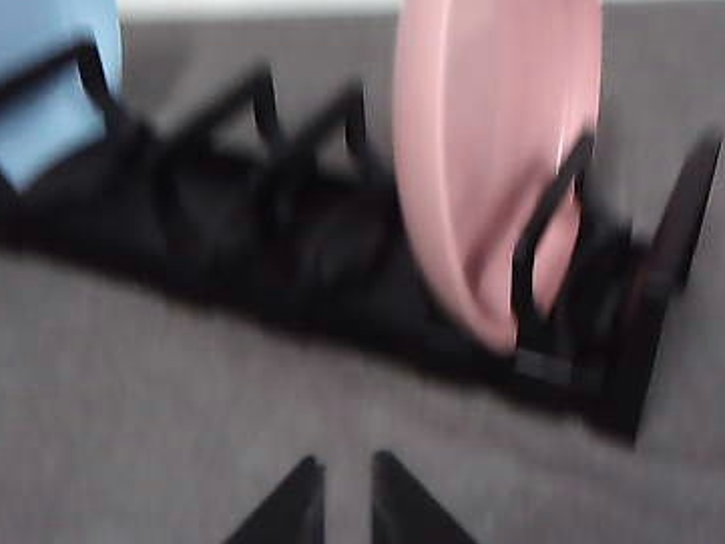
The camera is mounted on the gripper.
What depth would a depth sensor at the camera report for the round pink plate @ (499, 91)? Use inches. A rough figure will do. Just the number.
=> 16
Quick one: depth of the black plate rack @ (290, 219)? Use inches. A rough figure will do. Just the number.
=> 17
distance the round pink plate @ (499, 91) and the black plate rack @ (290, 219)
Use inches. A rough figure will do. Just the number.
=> 5
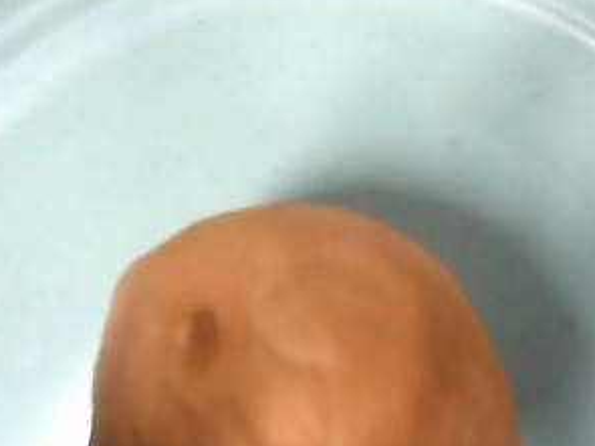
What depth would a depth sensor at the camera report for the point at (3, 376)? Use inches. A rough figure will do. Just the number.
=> 5
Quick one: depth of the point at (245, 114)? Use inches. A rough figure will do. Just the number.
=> 5
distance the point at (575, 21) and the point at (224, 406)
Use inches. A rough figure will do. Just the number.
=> 3
